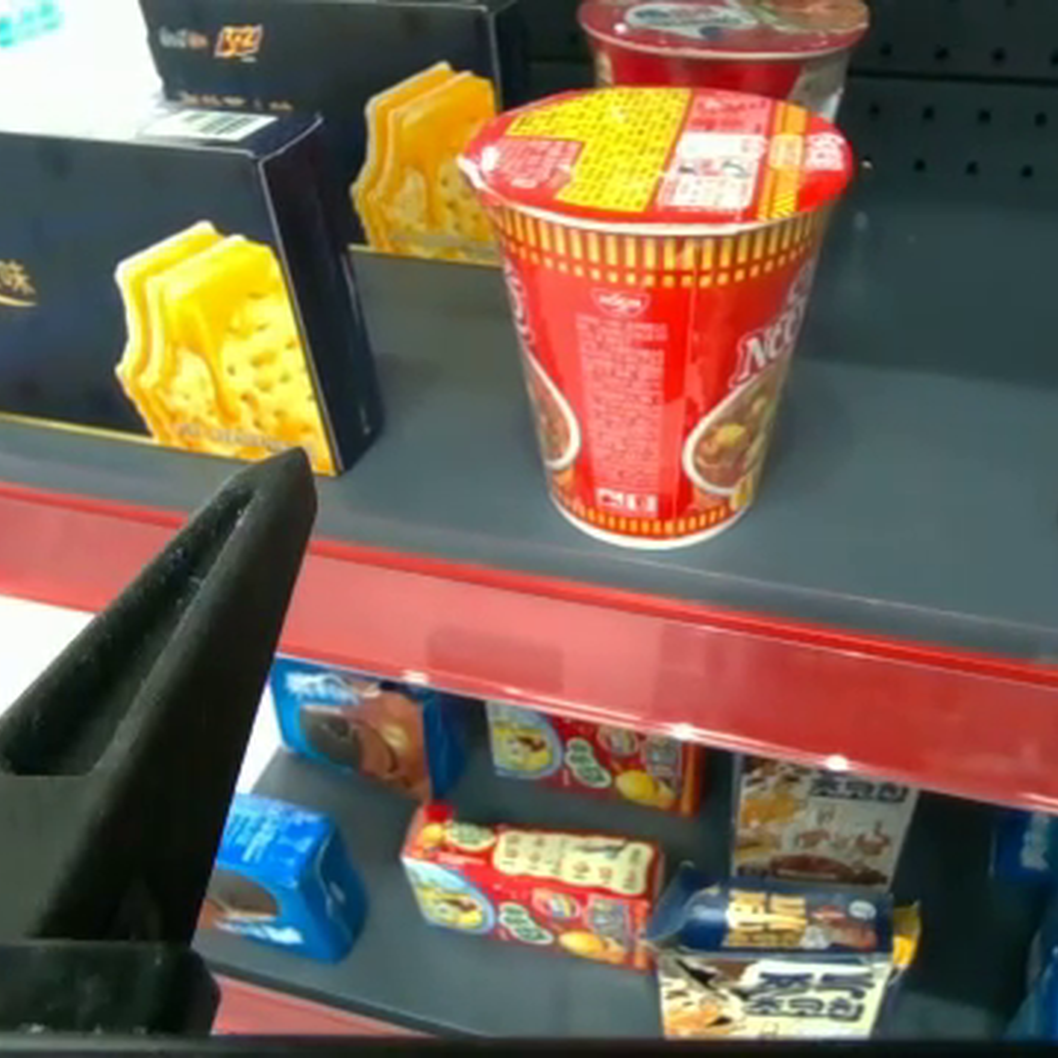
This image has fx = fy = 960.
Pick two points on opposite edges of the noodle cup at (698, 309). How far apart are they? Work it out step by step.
True span ≈ 11.8 cm
Edge pixels: (638, 88), (749, 497)
Apparent span = √((749 − 638)² + (497 − 88)²) = 424 px
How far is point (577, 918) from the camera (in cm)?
55.6
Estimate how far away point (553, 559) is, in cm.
27.7
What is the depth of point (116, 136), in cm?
25.3
